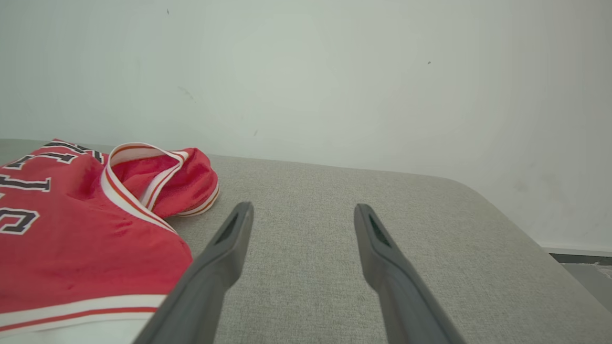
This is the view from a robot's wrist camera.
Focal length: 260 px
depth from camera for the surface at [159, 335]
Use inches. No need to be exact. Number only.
2

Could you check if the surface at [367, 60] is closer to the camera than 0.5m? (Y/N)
N

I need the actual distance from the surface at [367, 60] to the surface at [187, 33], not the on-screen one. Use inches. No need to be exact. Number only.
16

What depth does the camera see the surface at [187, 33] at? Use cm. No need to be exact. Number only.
58

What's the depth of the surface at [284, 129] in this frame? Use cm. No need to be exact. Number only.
65

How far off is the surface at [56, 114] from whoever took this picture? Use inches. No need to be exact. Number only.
26

